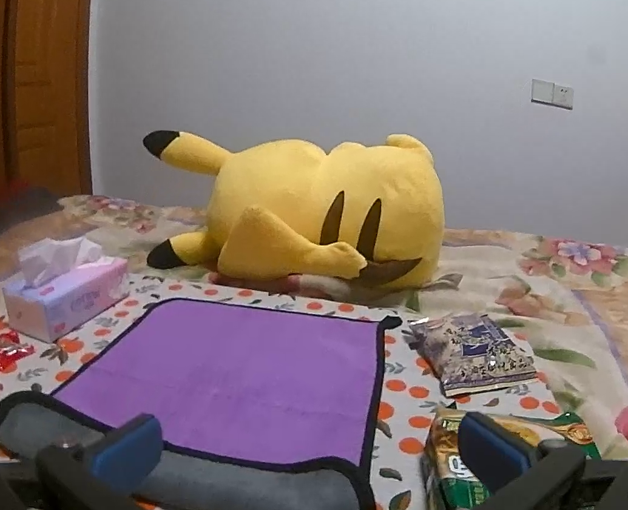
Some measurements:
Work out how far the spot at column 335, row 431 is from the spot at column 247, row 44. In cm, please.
167.1 cm or so.

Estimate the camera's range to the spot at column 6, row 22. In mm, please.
Roughly 788 mm from the viewpoint.

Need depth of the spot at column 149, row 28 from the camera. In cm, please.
Roughly 171.4 cm.

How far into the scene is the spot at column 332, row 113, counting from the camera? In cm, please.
168.2 cm.

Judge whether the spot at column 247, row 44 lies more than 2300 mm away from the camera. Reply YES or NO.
NO

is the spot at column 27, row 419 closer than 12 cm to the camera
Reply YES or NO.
NO

